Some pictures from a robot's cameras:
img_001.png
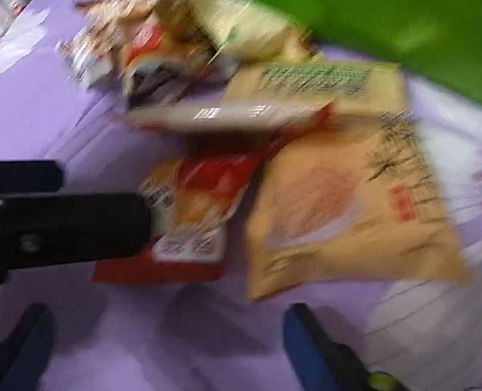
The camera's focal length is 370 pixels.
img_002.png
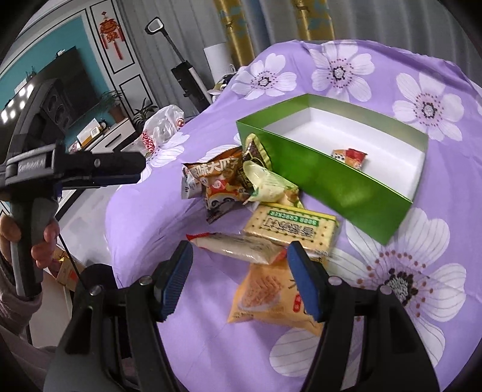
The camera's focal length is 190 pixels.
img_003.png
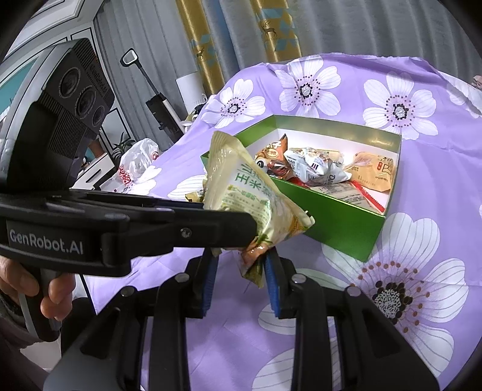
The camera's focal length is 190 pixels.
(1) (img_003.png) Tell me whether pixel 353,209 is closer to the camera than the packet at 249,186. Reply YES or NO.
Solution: NO
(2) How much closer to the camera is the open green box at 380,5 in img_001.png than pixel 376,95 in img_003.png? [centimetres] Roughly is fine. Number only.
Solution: 18
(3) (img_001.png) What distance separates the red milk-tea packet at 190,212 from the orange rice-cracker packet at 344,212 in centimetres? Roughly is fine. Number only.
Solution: 6
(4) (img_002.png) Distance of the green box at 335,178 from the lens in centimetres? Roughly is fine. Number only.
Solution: 18
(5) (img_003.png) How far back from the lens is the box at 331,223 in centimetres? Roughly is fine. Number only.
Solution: 16
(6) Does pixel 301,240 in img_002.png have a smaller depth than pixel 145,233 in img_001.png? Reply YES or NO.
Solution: NO
